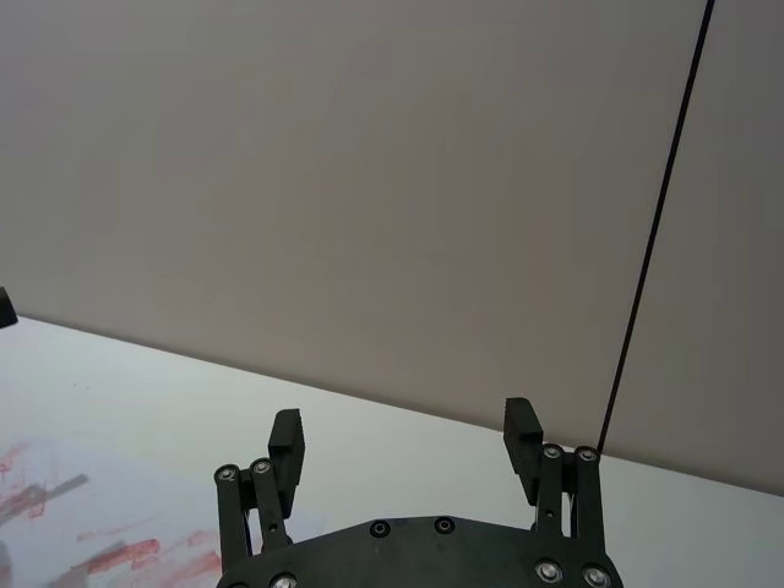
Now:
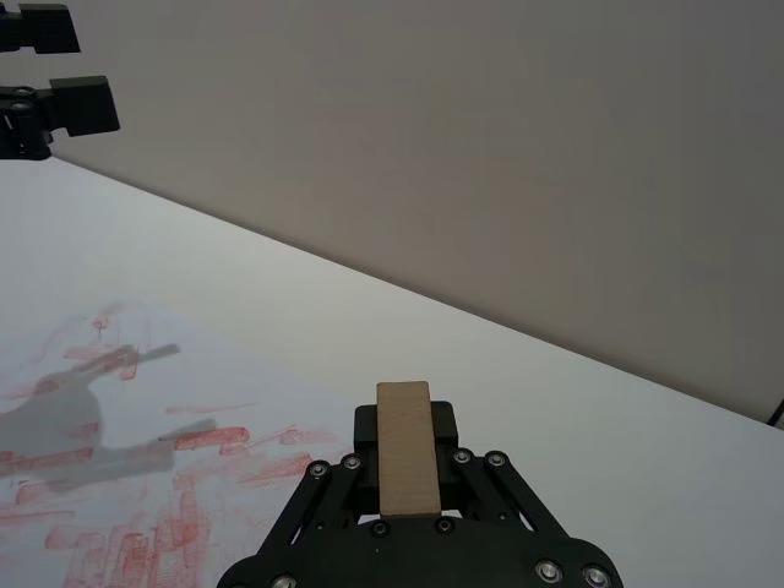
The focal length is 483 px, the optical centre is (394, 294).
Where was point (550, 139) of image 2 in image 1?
[390, 249]
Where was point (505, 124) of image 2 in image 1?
[354, 241]
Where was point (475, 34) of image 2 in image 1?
[319, 176]
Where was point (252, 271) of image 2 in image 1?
[154, 389]
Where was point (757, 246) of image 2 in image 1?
[552, 314]
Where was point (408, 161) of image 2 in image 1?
[283, 275]
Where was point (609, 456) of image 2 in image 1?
[467, 500]
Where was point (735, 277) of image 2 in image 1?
[544, 338]
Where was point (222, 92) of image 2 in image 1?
[110, 230]
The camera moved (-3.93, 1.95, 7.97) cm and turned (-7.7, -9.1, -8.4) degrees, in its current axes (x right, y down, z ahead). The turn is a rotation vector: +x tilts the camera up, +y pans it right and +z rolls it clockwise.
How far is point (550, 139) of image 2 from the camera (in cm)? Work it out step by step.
Same point in image 1: (390, 249)
Lens distortion: small
Corrected for the turn = (390, 249) rotated by (7.7, 9.1, 8.4) degrees = (480, 187)
Parallax in x = 480 − 550 = -70 px
Pixels from centre = 480 − 394 = 86 px
Depth = (focal length × move right − pixels from centre × move ahead) ÷ parallax = (483 × (-3.93) − 86 × 7.97) ÷ (-70) = (-1898.19 − 685.42) ÷ (-70) = -2583.61 ÷ (-70) = 36.9 cm
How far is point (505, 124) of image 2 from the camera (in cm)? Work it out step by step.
Same point in image 1: (354, 241)
Lens distortion: small
Corrected for the turn = (354, 241) rotated by (7.7, 9.1, 8.4) degrees = (444, 174)
Parallax in x = 444 − 505 = -61 px
Pixels from centre = 444 − 394 = 50 px
Depth = (focal length × move right − pixels from centre × move ahead) ÷ parallax = (483 × (-3.93) − 50 × 7.97) ÷ (-61) = (-1898.19 − 398.5) ÷ (-61) = -2296.69 ÷ (-61) = 37.7 cm
